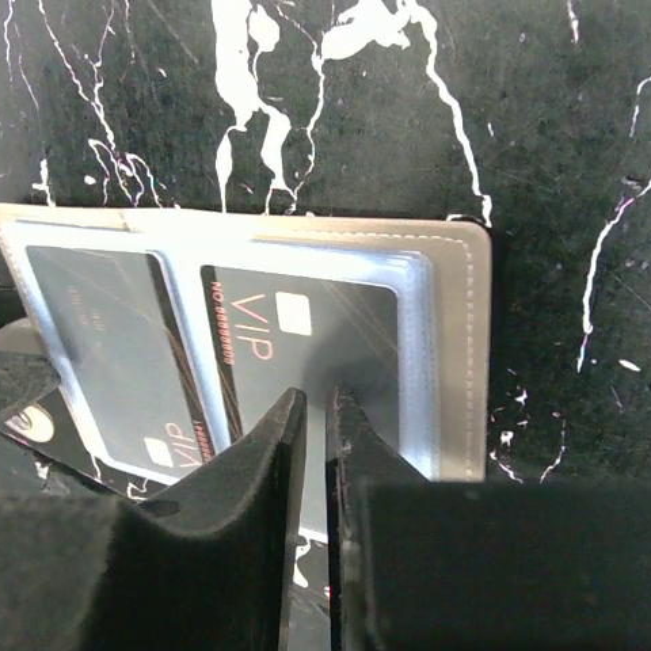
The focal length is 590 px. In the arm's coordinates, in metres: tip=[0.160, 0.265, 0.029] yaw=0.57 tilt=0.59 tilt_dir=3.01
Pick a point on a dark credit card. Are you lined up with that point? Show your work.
Dark credit card: pixel (305, 331)
Spot straight below the gripper: (327, 385)
Error right in the image ≈ -0.006 m
Error up in the image ≈ 0.015 m
Image right, in the arm's axes = (cos(yaw), sin(yaw)) = (cos(0.57), sin(0.57)) = (0.842, 0.540)
Image up, in the arm's axes = (-sin(yaw), cos(yaw)) = (-0.540, 0.842)
Move = error right × image right + error up × image up = -0.006 × (0.842, 0.540) + 0.015 × (-0.540, 0.842) = (-0.013, 0.009) m
New position = tip + move = (0.160, 0.265) + (-0.013, 0.009) = (0.147, 0.274) m
Distance to move = √((-0.013)² + 0.009²) = 0.016 m
Lined up (within 0.02 m)? 0.016 < 0.02, so yes
